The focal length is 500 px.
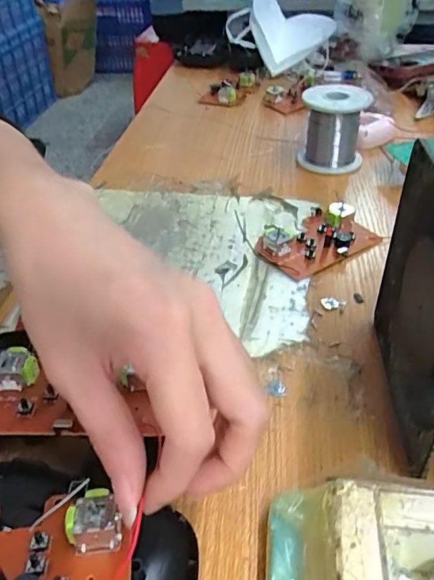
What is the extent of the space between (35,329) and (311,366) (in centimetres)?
16.6

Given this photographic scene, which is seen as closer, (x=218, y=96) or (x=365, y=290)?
(x=365, y=290)

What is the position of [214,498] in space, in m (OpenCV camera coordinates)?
(-0.001, 0.097, 0.227)

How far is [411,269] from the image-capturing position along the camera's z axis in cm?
26.0

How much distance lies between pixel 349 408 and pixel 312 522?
8.4 cm

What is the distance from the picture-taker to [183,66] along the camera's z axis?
753 millimetres

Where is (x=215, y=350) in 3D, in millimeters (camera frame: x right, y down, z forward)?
(-1, 21, 172)

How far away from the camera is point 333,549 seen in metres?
0.171

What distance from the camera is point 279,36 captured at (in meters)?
0.745

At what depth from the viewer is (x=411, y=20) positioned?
0.690 meters

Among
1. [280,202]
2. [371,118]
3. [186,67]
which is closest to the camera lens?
[280,202]

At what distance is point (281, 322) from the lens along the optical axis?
318 mm

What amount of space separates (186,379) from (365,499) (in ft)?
0.281

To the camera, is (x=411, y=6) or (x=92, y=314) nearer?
(x=92, y=314)

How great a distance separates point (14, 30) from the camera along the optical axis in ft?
8.038

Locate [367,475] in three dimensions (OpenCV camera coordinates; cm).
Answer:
(5.9, 7.3, 19.2)

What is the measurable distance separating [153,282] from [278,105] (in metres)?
0.509

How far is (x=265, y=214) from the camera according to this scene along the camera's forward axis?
42.1cm

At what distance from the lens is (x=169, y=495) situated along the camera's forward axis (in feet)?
0.557

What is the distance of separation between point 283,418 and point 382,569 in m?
0.105

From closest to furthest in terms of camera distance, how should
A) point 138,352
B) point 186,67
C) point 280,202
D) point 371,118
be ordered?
point 138,352 < point 280,202 < point 371,118 < point 186,67

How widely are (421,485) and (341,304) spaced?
0.159 meters

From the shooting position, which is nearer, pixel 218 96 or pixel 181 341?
pixel 181 341
